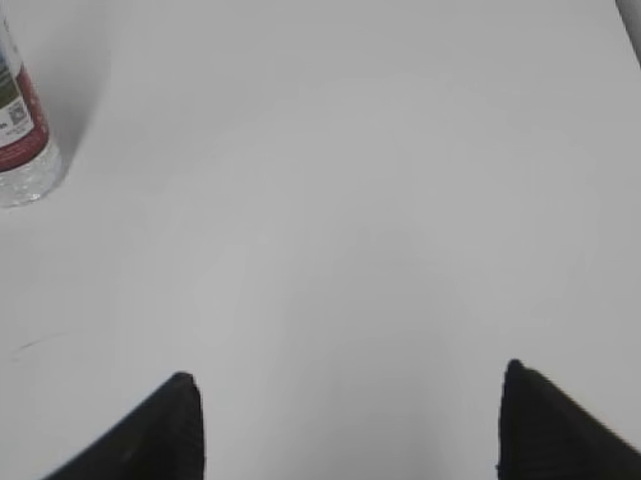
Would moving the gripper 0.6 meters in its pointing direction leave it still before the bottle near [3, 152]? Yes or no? no
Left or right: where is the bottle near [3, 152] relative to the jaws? Confirmed: left.
